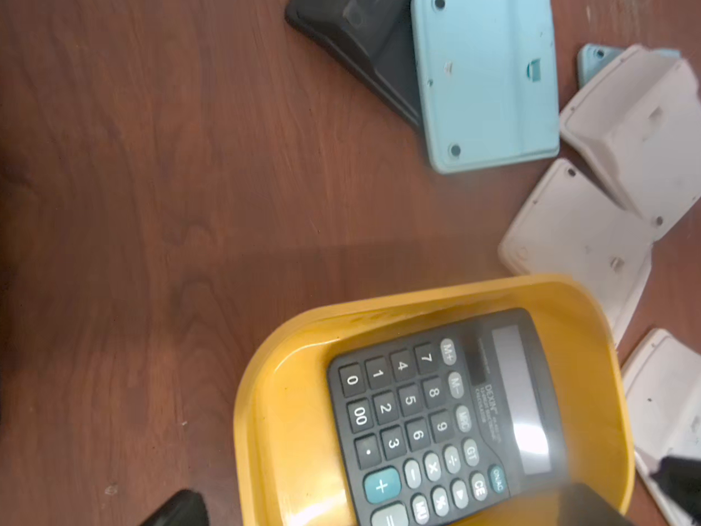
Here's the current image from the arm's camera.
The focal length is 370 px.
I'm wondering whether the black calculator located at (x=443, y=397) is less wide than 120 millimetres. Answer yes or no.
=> no
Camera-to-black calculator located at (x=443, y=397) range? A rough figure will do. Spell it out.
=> two hundred forty-five millimetres
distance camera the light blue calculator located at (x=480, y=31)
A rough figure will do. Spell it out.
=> two hundred seventy-three millimetres
